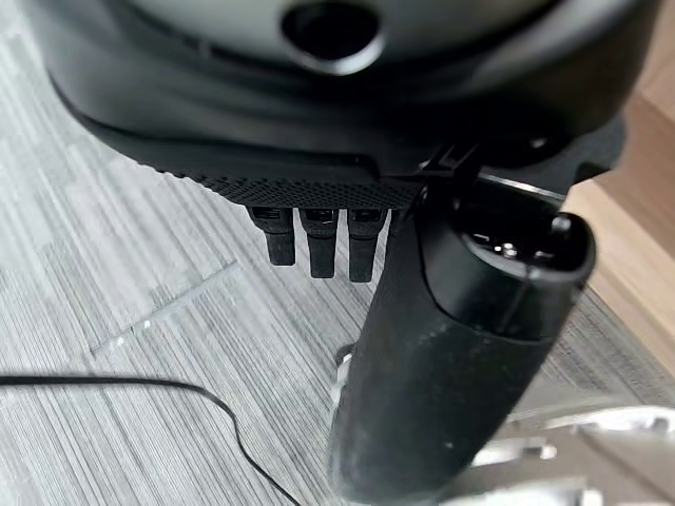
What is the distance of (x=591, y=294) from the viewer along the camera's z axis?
1.557ft

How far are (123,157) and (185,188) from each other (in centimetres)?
13.9

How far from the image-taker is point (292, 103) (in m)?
0.05

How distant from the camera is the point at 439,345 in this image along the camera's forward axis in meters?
0.07

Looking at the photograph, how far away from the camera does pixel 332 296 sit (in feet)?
1.63

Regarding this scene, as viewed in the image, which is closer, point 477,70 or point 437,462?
point 477,70

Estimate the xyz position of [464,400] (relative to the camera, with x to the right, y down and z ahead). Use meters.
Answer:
(0.026, 0.031, 0.073)

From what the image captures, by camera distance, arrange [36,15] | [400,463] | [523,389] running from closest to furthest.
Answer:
[36,15]
[523,389]
[400,463]

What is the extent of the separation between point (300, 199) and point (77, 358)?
1.930 feet

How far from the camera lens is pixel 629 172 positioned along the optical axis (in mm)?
439

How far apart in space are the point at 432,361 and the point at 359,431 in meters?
0.04

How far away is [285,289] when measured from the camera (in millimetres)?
504

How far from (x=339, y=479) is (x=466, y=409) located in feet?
0.24

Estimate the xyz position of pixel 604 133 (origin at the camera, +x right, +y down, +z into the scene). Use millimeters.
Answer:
(49, -26, 62)

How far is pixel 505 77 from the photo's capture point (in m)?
0.05

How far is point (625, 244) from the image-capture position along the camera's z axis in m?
0.42

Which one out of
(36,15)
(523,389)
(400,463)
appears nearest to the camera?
(36,15)

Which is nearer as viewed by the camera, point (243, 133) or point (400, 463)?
point (243, 133)

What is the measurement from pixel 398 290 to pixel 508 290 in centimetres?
2.4

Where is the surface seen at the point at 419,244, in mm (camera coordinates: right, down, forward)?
(14, -4, 65)

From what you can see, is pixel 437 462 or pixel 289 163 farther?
pixel 437 462

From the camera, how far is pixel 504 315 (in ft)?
0.19
